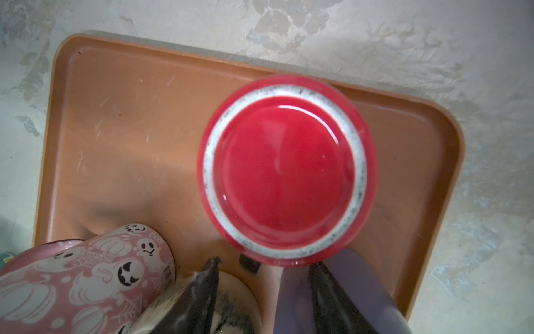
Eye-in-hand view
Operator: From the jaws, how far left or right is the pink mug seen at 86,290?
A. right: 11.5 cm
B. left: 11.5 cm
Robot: B
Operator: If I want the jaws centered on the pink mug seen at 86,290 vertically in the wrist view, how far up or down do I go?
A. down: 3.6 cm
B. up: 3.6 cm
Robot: A
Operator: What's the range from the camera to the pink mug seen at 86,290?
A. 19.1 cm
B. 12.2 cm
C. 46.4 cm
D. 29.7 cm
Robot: B
